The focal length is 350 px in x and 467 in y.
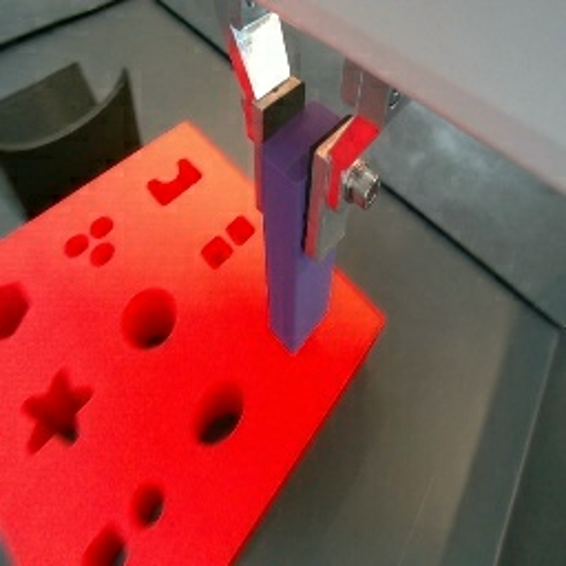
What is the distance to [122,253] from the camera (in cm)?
25.1

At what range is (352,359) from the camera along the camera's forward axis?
236 mm

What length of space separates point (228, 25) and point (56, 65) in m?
0.429

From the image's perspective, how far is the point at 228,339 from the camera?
23.2 cm

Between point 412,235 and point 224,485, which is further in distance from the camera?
point 412,235

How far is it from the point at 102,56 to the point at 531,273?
1.732 ft

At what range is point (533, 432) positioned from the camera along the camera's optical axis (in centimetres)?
27.8

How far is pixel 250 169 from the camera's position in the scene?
377mm

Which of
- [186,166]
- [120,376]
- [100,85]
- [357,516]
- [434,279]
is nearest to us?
[120,376]

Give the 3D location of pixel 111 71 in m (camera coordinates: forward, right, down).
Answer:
(0.429, -0.206, -0.200)

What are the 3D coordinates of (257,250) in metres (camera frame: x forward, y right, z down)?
(0.267, -0.014, -0.020)

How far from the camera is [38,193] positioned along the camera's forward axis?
0.960ft

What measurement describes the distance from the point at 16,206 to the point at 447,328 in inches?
16.14

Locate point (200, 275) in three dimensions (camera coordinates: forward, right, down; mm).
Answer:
(251, -55, -5)

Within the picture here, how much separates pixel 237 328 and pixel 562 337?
306 millimetres

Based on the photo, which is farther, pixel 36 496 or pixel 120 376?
pixel 120 376

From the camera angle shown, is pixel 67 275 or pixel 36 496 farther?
pixel 67 275

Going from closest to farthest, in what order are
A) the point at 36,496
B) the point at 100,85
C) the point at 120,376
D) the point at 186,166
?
the point at 36,496 → the point at 120,376 → the point at 186,166 → the point at 100,85

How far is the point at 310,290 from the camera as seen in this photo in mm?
172

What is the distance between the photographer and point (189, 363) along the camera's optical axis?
0.724ft

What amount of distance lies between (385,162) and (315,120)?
27.6cm

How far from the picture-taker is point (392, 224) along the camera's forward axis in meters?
0.364

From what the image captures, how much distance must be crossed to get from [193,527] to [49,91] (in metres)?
0.354
